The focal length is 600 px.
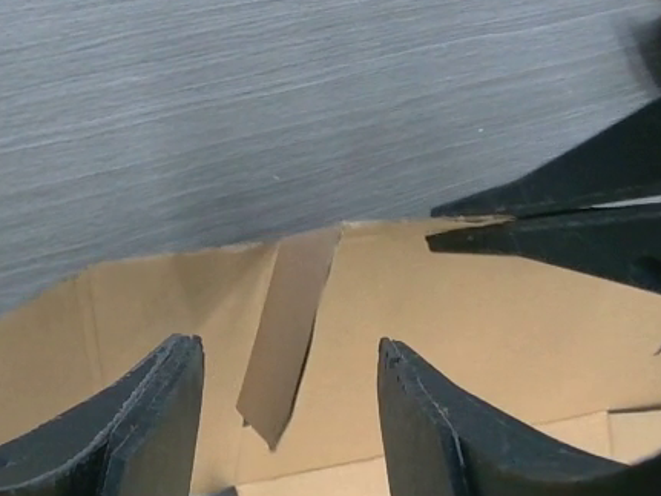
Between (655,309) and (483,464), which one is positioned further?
(655,309)

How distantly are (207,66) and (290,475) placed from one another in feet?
0.816

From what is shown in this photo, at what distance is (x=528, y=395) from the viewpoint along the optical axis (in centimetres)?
35.4

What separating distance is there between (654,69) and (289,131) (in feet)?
1.024

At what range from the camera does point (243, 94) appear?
37.5cm

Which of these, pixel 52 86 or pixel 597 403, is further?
pixel 597 403

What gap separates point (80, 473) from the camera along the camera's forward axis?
65 millimetres

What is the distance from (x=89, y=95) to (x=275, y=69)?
11.4 cm

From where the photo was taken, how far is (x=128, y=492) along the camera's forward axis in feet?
0.269

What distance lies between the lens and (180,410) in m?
0.119

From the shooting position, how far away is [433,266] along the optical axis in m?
0.236

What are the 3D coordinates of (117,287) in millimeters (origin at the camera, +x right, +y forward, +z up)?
(-68, 189, -13)

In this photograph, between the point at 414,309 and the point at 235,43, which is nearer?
the point at 414,309

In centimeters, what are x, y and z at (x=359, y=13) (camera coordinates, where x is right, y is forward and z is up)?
(1.9, 41.4, 15.8)

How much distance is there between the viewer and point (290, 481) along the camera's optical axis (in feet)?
1.110

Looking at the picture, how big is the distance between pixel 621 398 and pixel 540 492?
0.392 metres

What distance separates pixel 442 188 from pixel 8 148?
0.872 feet

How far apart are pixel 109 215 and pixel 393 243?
190 millimetres

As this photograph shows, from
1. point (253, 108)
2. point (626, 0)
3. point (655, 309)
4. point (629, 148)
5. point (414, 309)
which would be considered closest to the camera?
point (629, 148)

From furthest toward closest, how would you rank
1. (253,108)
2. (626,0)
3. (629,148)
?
1. (626,0)
2. (253,108)
3. (629,148)

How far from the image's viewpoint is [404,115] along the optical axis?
1.344 ft

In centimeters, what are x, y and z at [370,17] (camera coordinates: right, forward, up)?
(2.7, 41.6, 15.6)

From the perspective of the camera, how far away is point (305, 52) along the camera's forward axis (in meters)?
0.395
